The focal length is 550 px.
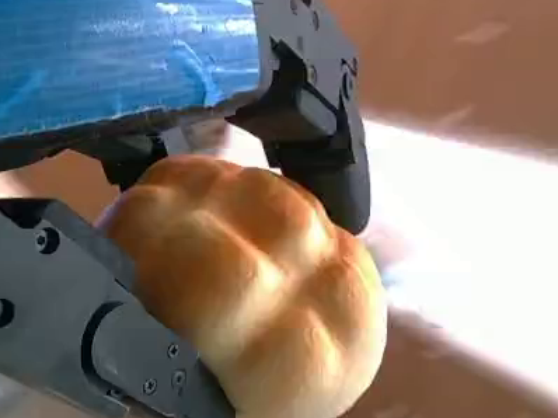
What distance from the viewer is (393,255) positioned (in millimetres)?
2111

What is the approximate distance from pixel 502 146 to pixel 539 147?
0.116 metres

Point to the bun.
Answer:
(255,292)

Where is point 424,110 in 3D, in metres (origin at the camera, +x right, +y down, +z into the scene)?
(0.530, -0.363, 2.016)

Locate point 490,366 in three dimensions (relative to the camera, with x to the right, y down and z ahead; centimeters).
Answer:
(61.3, 45.8, 161.5)

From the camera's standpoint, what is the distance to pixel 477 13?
6.341ft

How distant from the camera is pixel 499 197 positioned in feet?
6.189

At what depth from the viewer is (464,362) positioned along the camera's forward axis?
5.462ft

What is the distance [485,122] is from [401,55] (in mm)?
470

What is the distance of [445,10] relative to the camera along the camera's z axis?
2033mm

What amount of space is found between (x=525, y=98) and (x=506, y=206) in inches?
14.26

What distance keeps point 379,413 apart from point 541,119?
105.6cm

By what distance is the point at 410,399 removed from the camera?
1.734 meters

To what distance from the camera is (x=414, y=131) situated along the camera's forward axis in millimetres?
2036

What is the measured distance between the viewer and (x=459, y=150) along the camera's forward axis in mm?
2006
